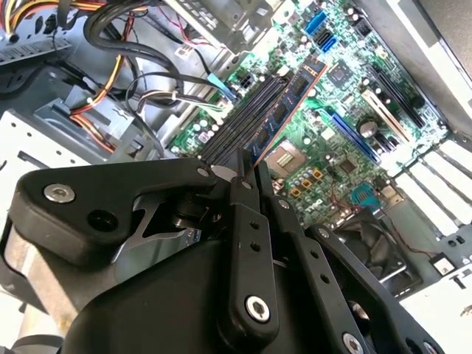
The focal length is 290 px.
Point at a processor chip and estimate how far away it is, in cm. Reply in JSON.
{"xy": [285, 158], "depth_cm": 36.4}
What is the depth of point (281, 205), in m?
0.121
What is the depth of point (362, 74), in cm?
31.3
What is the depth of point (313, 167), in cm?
37.2
